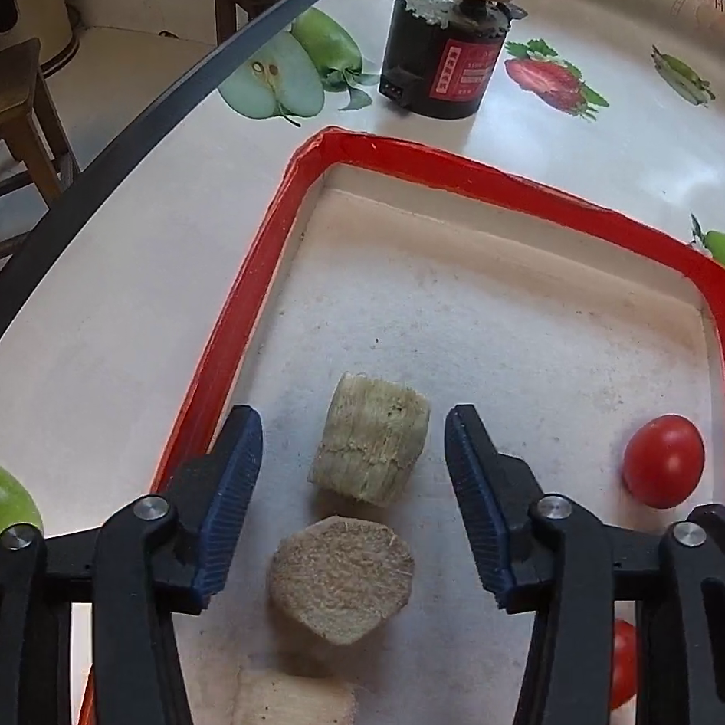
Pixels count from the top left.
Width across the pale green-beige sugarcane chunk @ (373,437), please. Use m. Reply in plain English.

The physical width of the pale green-beige sugarcane chunk @ (373,437) comes out to 0.027m.

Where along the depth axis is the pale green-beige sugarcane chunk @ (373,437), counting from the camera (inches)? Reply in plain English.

The range from the camera to the pale green-beige sugarcane chunk @ (373,437) is 4.7in.

